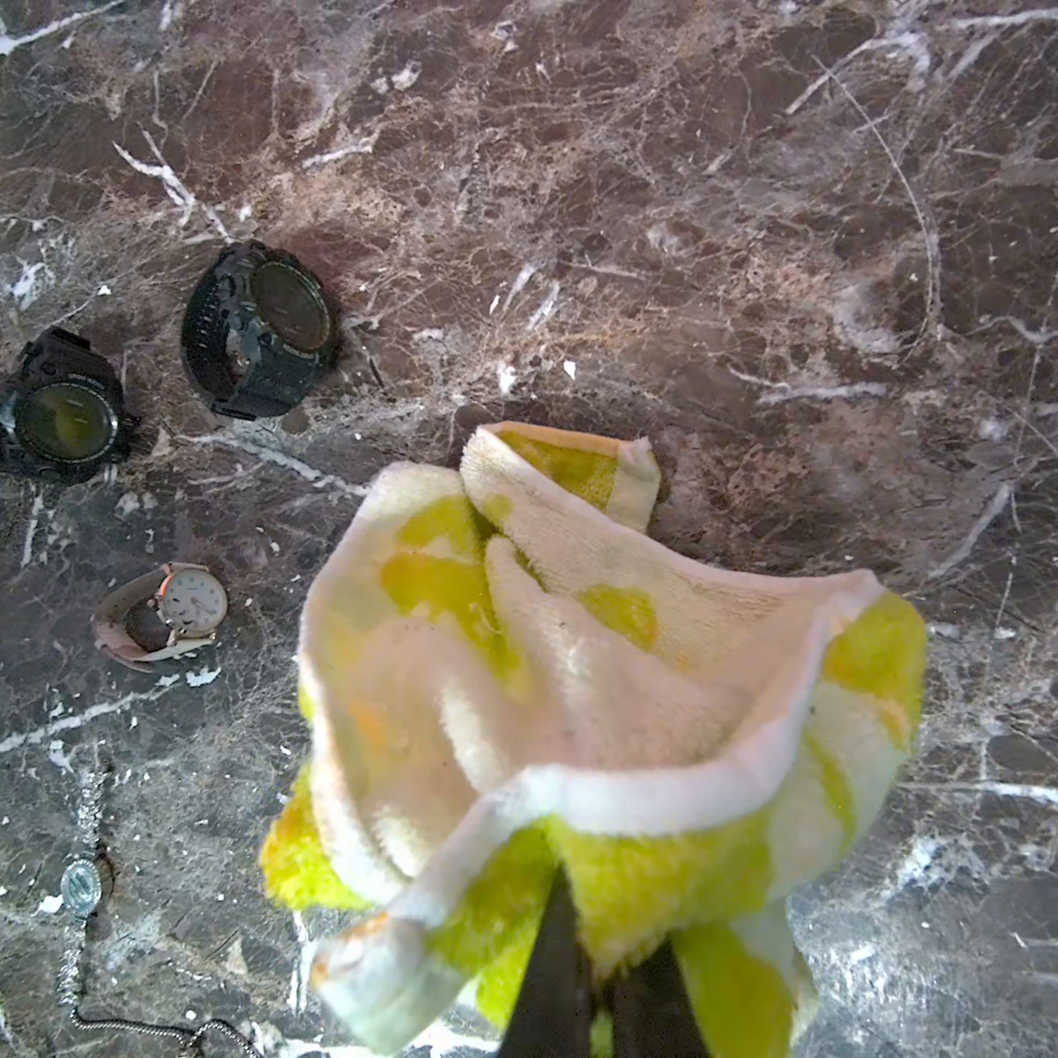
- If each half of the frame held a separate inventory, which half's inventory, left or right, would be missing the white-strapped watch? Return JSON.
- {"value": "right"}
- Suppose the picture is shown in a mirror. Does the white dial then appear on the left? Return JSON.
- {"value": "no"}
